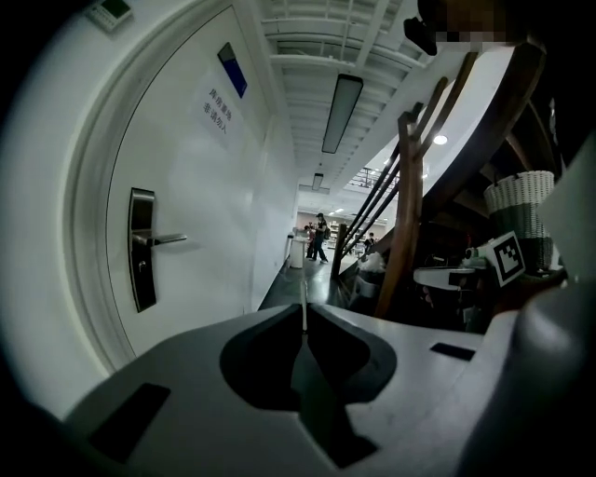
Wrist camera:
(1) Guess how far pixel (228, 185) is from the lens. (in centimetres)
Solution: roughly 67.6 centimetres
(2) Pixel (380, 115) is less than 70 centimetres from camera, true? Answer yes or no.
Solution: no
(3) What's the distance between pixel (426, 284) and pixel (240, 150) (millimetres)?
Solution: roughly 966 millimetres
